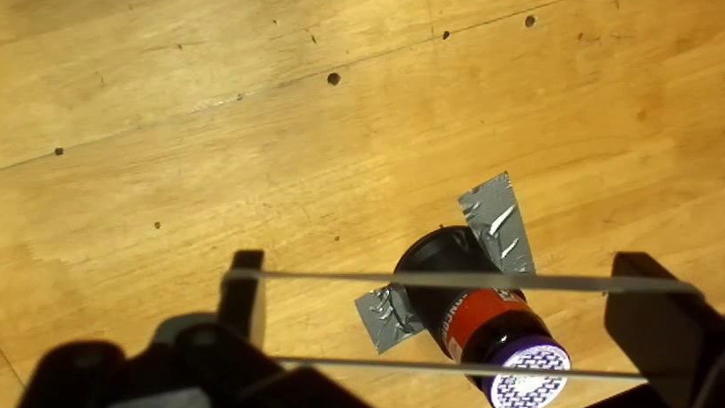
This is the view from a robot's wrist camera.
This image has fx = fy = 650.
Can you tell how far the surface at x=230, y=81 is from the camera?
451 mm.

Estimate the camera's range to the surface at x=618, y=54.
543 mm.

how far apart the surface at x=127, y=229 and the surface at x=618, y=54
417 mm.

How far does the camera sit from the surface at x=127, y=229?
478 mm.

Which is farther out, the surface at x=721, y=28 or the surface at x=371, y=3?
The surface at x=721, y=28.

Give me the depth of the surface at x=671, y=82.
574 mm.

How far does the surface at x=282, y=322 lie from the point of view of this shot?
553 mm.

